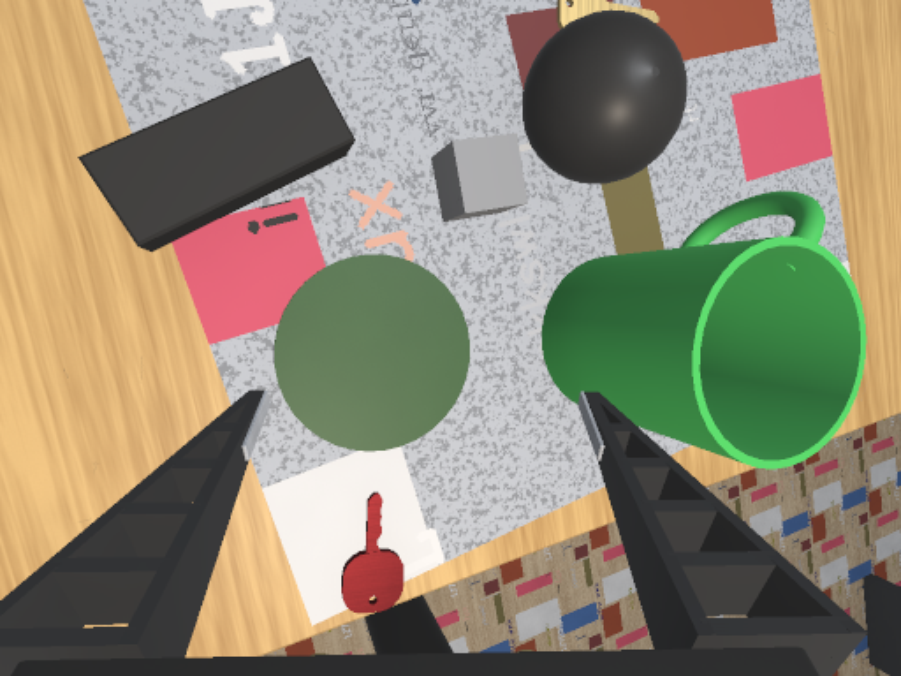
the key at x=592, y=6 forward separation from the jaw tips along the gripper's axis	6.6 inches.
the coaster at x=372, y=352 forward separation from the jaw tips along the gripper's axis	2.4 inches.
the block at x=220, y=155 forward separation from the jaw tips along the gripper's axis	2.5 inches.
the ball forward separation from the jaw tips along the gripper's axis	3.2 inches.
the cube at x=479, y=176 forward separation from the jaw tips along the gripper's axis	3.4 inches.
